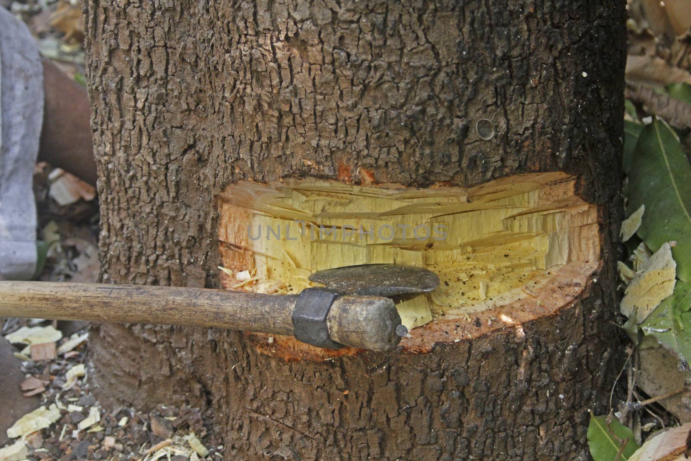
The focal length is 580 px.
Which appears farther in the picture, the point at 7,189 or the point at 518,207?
the point at 7,189

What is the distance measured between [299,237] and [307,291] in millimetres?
375

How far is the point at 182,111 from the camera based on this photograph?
201 cm

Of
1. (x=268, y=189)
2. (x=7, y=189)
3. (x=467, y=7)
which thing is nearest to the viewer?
(x=467, y=7)

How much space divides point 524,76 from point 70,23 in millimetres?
4363

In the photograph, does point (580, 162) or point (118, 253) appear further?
point (118, 253)

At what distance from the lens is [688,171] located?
212cm

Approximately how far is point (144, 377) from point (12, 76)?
165 cm

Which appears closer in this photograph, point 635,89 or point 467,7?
point 467,7

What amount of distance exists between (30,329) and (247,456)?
4.30 feet

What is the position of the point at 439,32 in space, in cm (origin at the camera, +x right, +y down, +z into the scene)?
(24, -51, 151)

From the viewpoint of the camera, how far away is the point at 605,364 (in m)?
1.92

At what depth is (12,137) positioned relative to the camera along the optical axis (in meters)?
2.80

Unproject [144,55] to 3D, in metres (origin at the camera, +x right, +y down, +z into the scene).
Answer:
(-0.69, -0.60, 2.01)

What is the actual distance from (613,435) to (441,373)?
62 centimetres

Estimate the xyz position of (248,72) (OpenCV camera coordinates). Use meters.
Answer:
(-0.28, -0.46, 1.69)

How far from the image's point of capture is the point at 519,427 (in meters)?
1.84

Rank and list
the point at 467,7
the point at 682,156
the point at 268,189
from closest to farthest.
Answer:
the point at 467,7 → the point at 268,189 → the point at 682,156

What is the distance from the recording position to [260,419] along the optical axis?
1988 millimetres

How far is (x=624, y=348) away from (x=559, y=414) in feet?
1.21

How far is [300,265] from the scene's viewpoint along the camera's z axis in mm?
1944

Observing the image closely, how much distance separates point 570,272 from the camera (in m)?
1.87

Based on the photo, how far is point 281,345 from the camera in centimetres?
186
